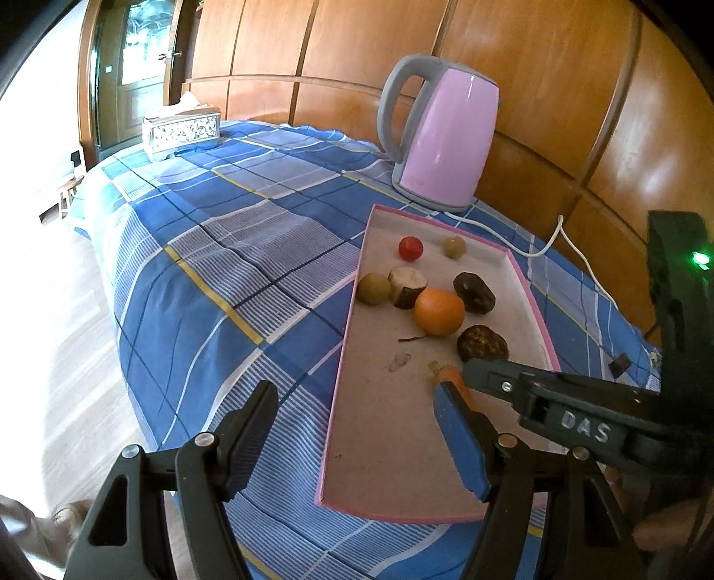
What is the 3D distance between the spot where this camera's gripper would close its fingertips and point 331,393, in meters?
0.047

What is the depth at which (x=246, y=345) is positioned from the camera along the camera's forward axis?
7.30 inches

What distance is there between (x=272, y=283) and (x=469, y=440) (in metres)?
0.196

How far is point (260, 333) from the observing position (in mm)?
192

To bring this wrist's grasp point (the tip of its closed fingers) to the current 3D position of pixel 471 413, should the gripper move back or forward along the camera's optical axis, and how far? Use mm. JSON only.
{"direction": "back", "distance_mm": 44}

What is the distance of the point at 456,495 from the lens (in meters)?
0.137

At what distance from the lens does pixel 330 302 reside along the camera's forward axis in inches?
8.86

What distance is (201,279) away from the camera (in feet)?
0.700

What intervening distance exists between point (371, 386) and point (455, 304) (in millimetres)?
92

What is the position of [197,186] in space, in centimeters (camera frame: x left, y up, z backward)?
(23.8, 18.8, -33.3)

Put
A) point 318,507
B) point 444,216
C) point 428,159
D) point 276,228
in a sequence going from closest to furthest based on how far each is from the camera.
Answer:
point 318,507 < point 276,228 < point 428,159 < point 444,216

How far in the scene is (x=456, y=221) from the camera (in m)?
0.397

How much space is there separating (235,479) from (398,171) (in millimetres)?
453

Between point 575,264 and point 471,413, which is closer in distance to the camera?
point 471,413

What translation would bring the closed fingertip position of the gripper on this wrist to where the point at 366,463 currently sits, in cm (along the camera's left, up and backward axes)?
(-0.7, -5.6, -1.4)

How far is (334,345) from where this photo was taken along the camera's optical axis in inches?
7.71

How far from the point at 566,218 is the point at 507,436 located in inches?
22.60

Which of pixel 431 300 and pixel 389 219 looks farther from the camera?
pixel 389 219

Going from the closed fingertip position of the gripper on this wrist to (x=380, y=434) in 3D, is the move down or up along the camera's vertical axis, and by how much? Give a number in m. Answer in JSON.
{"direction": "down", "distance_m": 0.043}

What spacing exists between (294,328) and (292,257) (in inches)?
3.38

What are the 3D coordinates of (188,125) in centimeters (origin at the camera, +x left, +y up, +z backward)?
(34.3, 38.1, -38.9)

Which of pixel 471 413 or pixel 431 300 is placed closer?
pixel 471 413

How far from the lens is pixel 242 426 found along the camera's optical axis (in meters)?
0.078

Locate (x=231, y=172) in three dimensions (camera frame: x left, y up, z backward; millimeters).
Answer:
(206, 232, -384)

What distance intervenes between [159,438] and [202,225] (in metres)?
0.230

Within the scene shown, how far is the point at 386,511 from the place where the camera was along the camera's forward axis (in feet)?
0.412

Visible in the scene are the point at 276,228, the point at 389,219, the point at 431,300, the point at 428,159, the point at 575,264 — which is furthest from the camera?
the point at 575,264
